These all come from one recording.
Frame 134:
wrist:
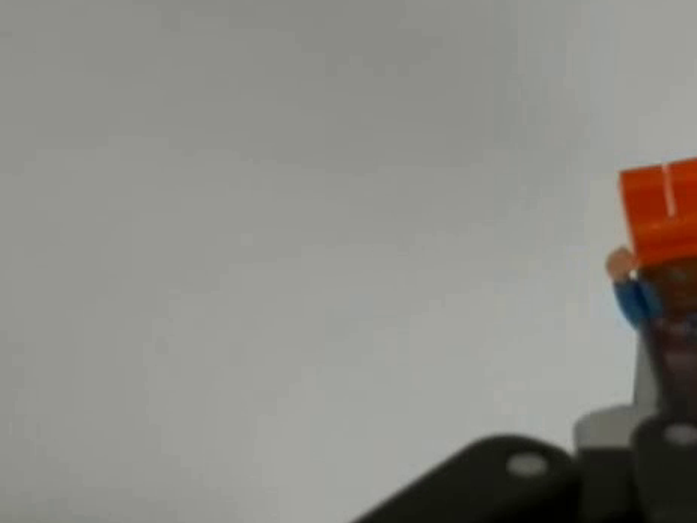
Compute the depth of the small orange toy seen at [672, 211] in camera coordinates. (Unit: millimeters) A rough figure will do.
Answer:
Maybe 164 millimeters.
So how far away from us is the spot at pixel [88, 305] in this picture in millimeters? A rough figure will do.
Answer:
Looks like 216 millimeters.
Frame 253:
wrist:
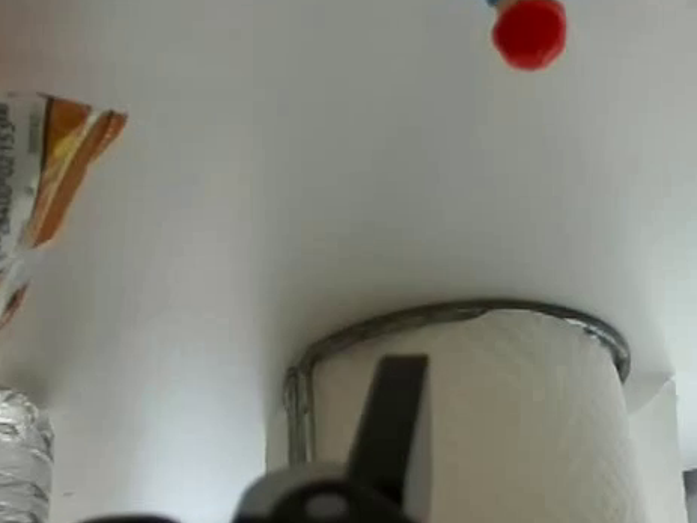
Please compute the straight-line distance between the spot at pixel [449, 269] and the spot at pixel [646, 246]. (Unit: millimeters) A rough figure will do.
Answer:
That's roughly 60 millimeters.
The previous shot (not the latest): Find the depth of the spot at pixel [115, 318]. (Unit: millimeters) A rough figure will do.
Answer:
Close to 217 millimeters.
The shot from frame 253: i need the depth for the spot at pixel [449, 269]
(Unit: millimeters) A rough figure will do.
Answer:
About 329 millimeters from the camera.
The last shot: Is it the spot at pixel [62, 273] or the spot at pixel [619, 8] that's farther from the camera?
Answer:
The farther one is the spot at pixel [62, 273].
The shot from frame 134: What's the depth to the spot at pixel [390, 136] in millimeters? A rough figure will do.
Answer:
Roughly 209 millimeters from the viewpoint.
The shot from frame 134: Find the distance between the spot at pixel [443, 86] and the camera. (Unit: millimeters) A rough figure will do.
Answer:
Roughly 207 millimeters.
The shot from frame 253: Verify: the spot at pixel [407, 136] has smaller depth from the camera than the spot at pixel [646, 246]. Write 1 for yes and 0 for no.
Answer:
1
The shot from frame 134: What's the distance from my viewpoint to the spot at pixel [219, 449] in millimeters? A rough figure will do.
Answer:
Close to 222 millimeters.
